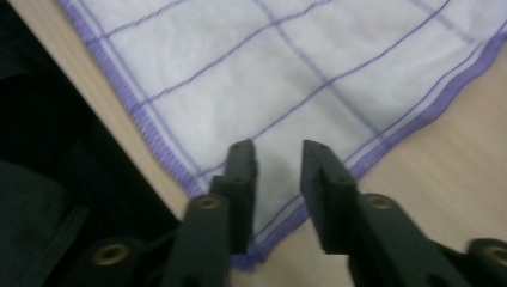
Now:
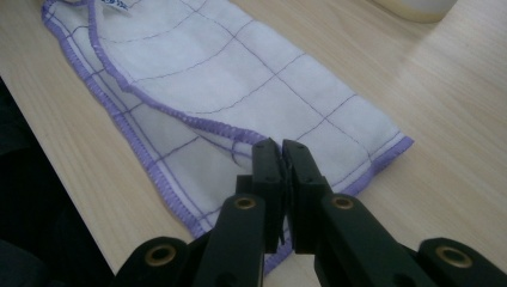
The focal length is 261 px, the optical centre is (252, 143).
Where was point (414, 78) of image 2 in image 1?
out of view
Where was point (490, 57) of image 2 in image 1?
out of view
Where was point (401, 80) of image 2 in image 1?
out of view
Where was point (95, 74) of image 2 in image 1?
out of view
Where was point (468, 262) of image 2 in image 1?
on the gripper
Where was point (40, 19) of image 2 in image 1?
out of view
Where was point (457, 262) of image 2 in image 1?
on the gripper
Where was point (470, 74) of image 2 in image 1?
out of view
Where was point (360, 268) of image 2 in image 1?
on the gripper
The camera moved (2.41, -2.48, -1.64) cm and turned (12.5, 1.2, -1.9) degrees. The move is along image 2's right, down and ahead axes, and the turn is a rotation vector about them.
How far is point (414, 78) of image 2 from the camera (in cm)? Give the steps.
Match in image 1: out of view, so can't triangulate
Estimated depth ≈ 20.7 cm
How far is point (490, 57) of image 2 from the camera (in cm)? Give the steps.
Match in image 1: out of view, so can't triangulate
Estimated depth ≈ 22.6 cm
